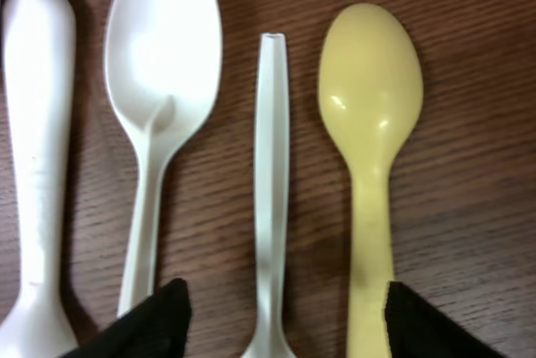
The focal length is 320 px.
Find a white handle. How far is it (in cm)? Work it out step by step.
Location: (273, 102)
Opposite edges: (268, 331), (274, 34)
Size in the image = √((274 − 268)² + (331 − 34)²) = 297 px
Physical size ≈ 10.3 cm
Depth = focal length × physical size ÷ size in the image = 320 × 10.3 ÷ 297 = 11.1 cm
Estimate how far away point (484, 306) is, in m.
0.117
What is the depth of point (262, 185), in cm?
11.3
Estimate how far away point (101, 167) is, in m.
0.113
